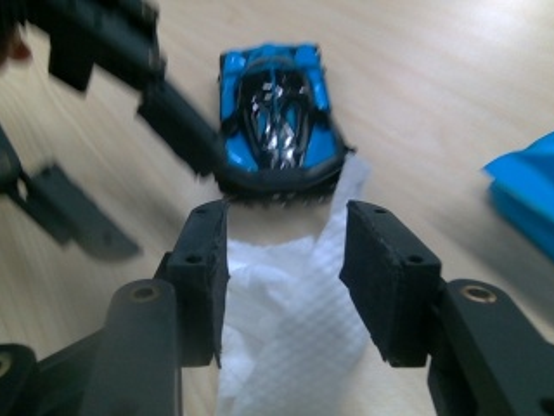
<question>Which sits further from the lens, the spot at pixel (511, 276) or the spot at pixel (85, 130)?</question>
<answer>spot at pixel (85, 130)</answer>
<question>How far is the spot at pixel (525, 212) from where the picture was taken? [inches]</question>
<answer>6.5</answer>
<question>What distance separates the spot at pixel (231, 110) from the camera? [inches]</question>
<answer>8.1</answer>
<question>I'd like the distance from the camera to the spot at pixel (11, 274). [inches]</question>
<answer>7.0</answer>
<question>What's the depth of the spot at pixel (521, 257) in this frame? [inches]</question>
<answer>6.8</answer>
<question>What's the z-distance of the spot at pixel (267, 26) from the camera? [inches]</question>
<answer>12.4</answer>
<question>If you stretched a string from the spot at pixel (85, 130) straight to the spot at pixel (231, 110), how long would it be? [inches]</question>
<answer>4.3</answer>
